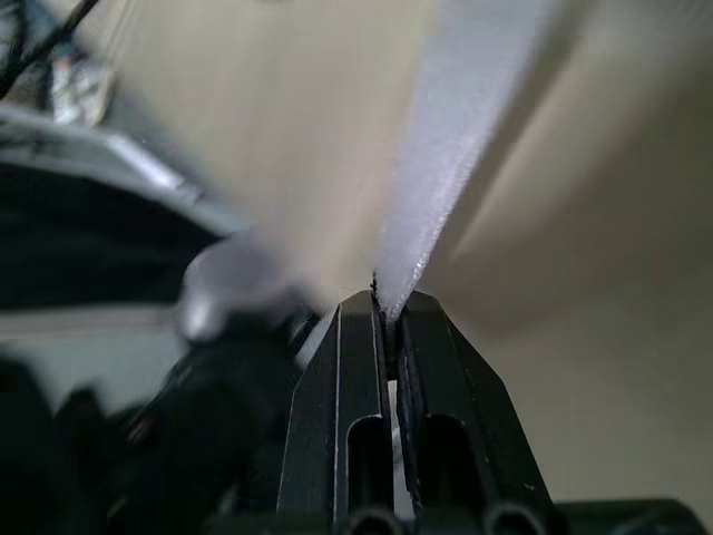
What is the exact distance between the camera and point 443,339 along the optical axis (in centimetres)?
7.7

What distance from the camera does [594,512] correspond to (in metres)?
0.053

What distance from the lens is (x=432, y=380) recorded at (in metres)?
0.069

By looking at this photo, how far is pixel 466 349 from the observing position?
76mm

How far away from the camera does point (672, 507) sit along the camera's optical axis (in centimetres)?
5.2

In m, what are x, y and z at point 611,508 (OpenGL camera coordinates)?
(0.032, -0.030, -0.053)

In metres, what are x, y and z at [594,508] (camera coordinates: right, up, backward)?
(0.030, -0.030, -0.054)

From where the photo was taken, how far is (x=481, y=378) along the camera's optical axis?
71mm

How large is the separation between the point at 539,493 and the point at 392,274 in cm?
4.7

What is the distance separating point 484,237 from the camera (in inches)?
3.98

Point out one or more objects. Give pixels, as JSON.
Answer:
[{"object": "loose white strap", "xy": [468, 146]}]

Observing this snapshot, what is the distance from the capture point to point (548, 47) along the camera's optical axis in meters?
0.106
